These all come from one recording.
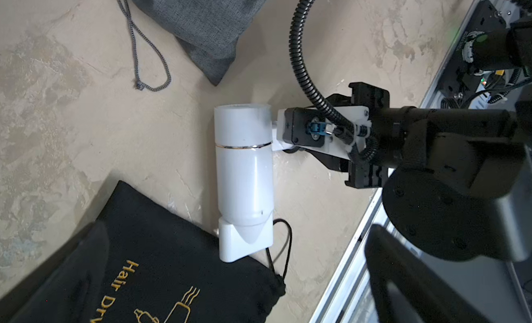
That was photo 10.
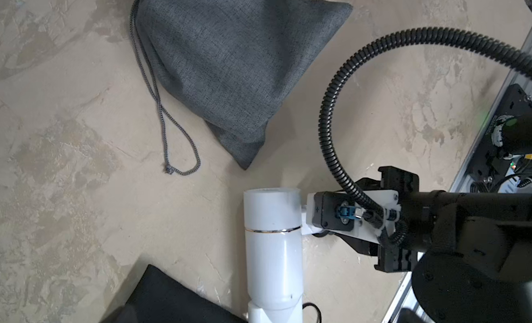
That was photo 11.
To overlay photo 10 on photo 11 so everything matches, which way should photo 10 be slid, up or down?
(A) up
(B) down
(B) down
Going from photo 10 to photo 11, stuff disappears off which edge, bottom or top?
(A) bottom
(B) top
(A) bottom
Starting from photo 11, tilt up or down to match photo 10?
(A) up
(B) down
(B) down
